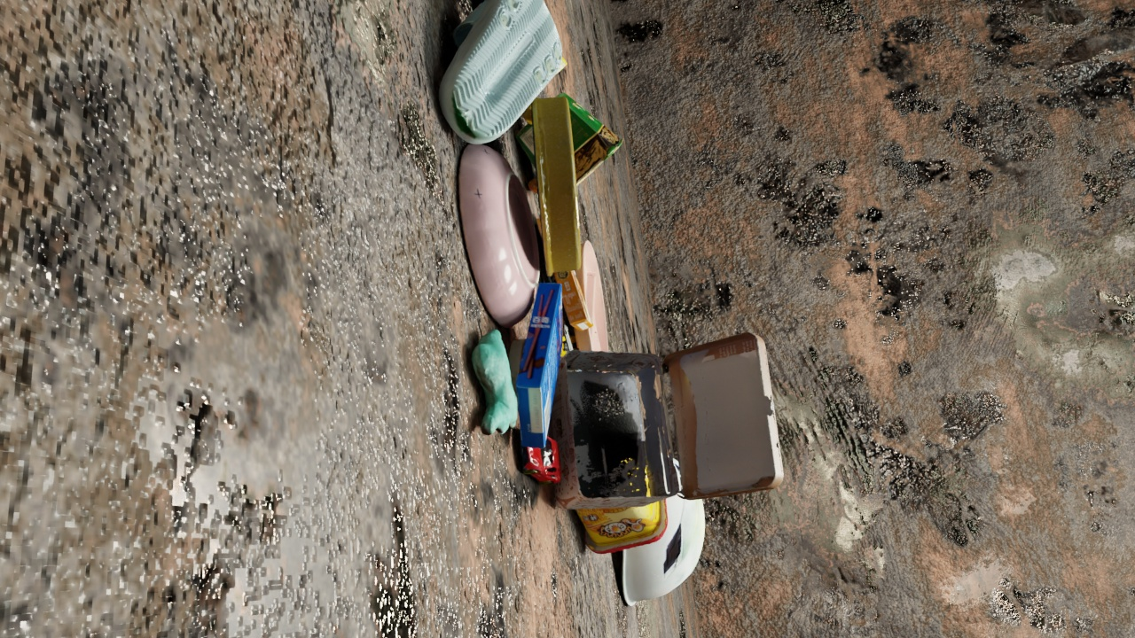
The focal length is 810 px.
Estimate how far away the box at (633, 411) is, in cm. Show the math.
Edges: (562, 428), (778, 428)
Actual size parallel to the image plane ≈ 25.1 cm
Size in the image = 778 − 562 = 216 px
Depth = focal length × actual size / size in the image = 810 × 25.1 / 216 = 94.1 cm
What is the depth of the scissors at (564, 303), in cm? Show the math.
Edges: (554, 274), (565, 355)
Actual size parallel to the image plane ≈ 10.9 cm
Size in the image = √((565 − 554)² + (355 − 274)²) = 82 px
Depth = focal length × actual size / size in the image = 810 × 10.9 / 82 = 107.7 cm
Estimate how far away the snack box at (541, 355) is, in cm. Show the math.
Edges: (551, 283), (525, 447)
Actual size parallel to the image plane ≈ 16.8 cm
Size in the image = √((551 − 525)² + (447 − 283)²) = 166 px
Depth = focal length × actual size / size in the image = 810 × 16.8 / 166 = 82.0 cm
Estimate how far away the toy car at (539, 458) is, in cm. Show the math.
Edges: (548, 438), (547, 483)
Actual size parallel to the image plane ≈ 4.7 cm
Size in the image = √((548 − 547)² + (483 − 438)²) = 45 px
Depth = focal length × actual size / size in the image = 810 × 4.7 / 45 = 84.6 cm
